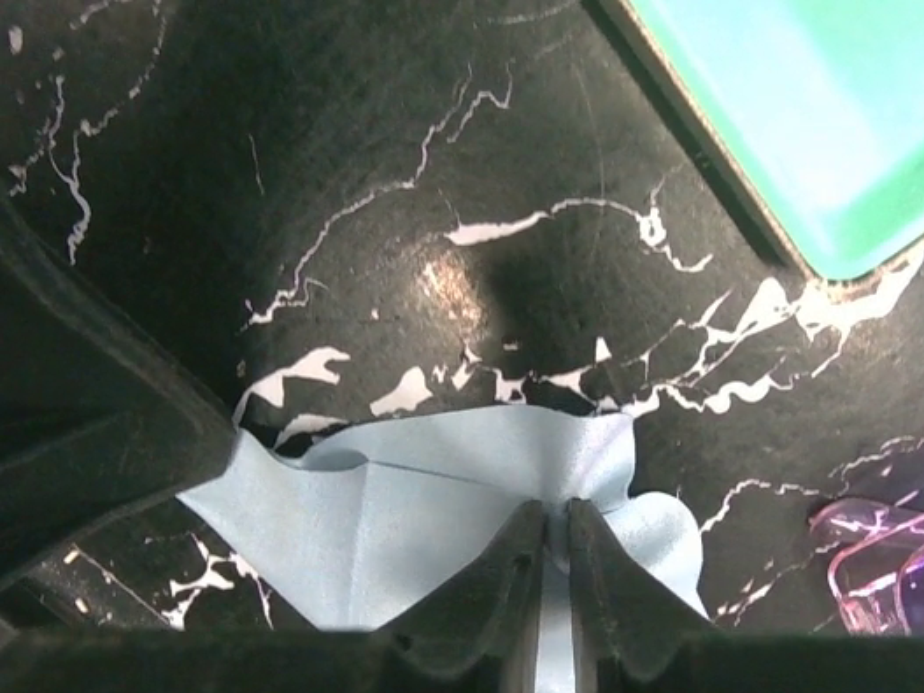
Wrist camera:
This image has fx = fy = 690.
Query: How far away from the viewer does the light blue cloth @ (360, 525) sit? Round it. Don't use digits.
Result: fifteen centimetres
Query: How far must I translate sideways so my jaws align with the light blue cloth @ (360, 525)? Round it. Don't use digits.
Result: four centimetres left
